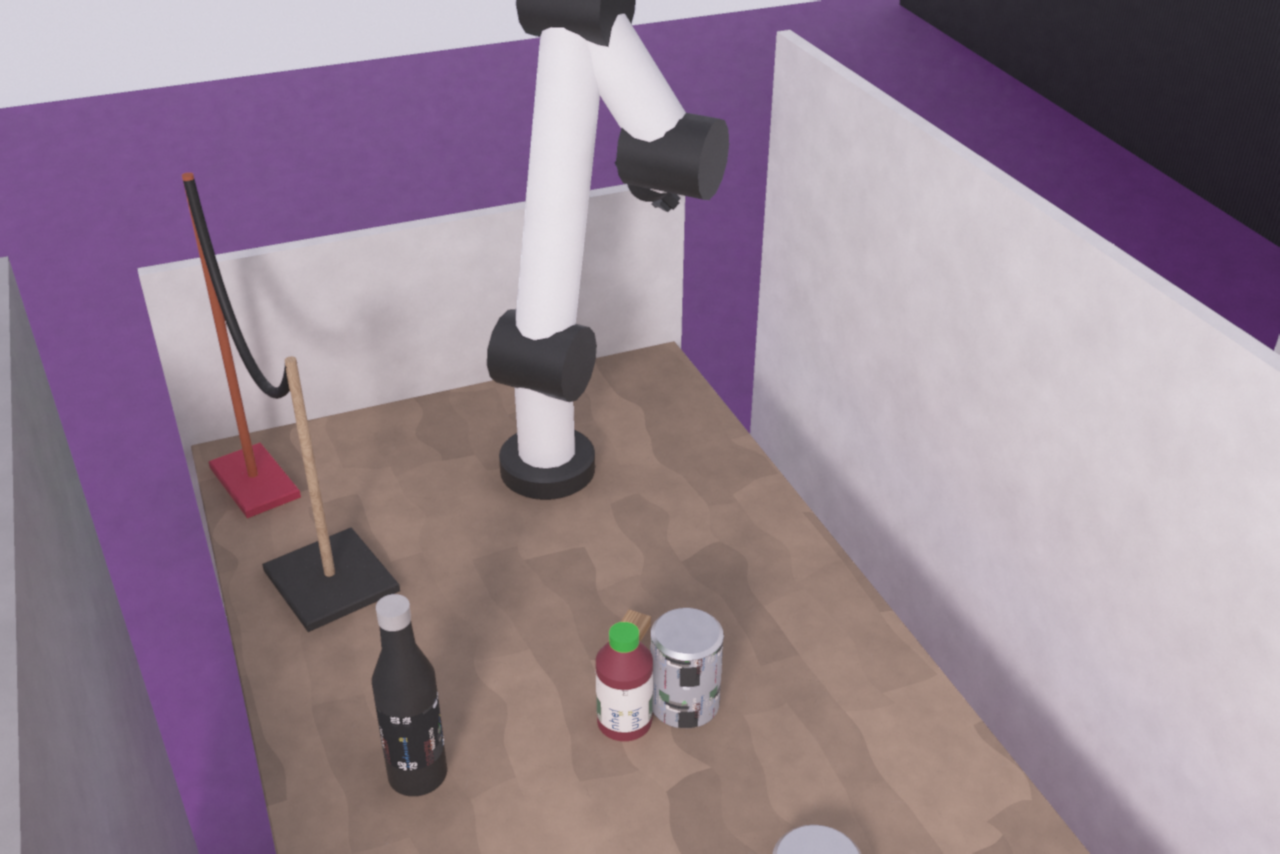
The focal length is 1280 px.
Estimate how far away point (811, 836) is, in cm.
119.5
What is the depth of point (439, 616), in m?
1.479
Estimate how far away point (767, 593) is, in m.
1.513
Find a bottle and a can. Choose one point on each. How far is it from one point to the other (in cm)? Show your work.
Bottle: pixel (407, 704), depth ≈ 119.7 cm
Can: pixel (686, 667), depth ≈ 128.7 cm
Offset in the image plane ≈ 26.4 cm
Depth offset = 128.7 - 119.7 = 9.0 cm
Distance = sqrt(offset in the image plane^2 + depth offset^2) = sqrt(26.4^2 + 9.0^2) = 27.9 cm
